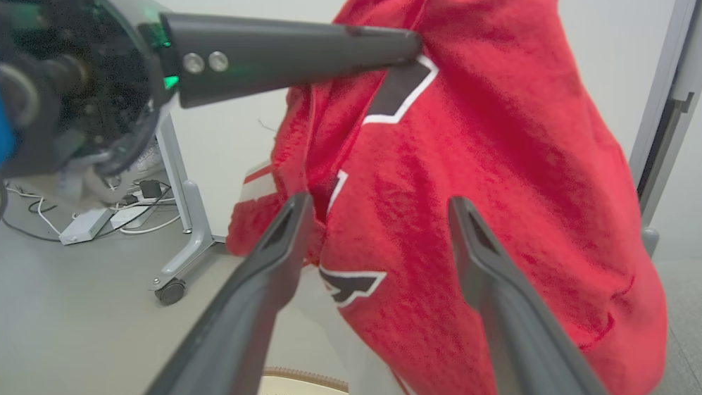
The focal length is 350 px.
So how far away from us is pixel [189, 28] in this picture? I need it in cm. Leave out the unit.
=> 8
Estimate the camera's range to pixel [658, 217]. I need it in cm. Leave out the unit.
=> 59
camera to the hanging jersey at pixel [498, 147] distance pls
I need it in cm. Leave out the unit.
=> 11
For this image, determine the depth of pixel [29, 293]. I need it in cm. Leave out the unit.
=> 93
